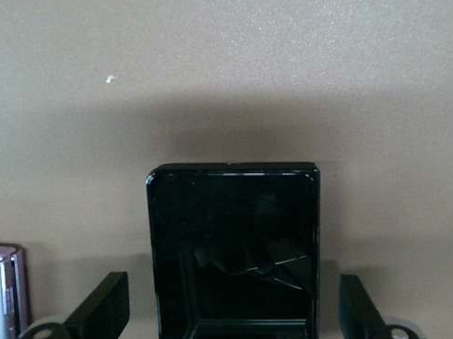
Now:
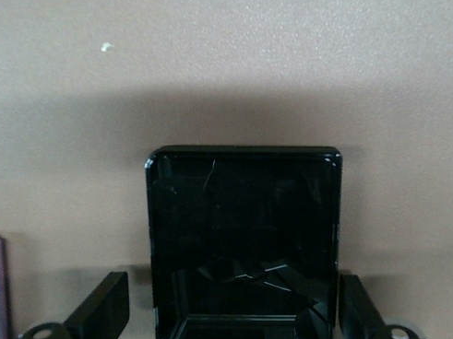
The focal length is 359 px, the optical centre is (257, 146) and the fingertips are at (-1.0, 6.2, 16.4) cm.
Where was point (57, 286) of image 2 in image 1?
[72, 288]
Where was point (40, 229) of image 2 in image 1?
[56, 239]
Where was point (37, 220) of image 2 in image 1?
[53, 231]
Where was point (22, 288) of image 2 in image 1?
[41, 292]
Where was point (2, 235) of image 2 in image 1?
[22, 245]
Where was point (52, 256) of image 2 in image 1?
[67, 262]
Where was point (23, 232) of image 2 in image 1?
[41, 242]
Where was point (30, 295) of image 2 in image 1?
[49, 297]
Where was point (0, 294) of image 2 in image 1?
[22, 297]
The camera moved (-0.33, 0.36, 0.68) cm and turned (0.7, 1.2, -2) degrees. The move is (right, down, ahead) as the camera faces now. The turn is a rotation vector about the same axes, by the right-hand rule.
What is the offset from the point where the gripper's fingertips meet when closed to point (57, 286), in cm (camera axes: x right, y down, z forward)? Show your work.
Same point in image 1: (72, 288)
Lens distortion: small
Corrected for the turn = (72, 288) rotated by (-0.7, -1.2, 2) degrees = (56, 288)
Shift in y = 288 - 286 = 2 px, too small to triangulate
Depth by eye ≈ 15.1 cm
Right of the camera = (x - centre x) × depth / focal length = (57 - 257) × 15.1 / 359 = -8.4 cm
Down from the camera = (y - centre y) × depth / focal length = (286 - 146) × 15.1 / 359 = 5.9 cm
From the fingertips = (right, down, depth) - fingertips = (-8.4, 5.9, 15.1) - (-1.0, 6.2, 16.4) = (-7.4, -0.3, -1.3) cm
Between the fingers? no
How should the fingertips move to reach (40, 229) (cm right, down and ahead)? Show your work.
Same point in image 1: (56, 239)
Lens distortion: small
Corrected for the turn = (56, 239) rotated by (-0.7, -1.2, 2) degrees = (42, 238)
Shift in y = 238 - 229 = 9 px, too small to triangulate
Depth by eye ≈ 14.5 cm
Right of the camera = (x - centre x) × depth / focal length = (40 - 257) × 14.5 / 359 = -8.8 cm
Down from the camera = (y - centre y) × depth / focal length = (229 - 146) × 14.5 / 359 = 3.4 cm
From the fingertips = (right, down, depth) - fingertips = (-8.8, 3.4, 14.5) - (-1.0, 6.2, 16.4) = (-7.8, -2.8, -1.9) cm
Between the fingers? no
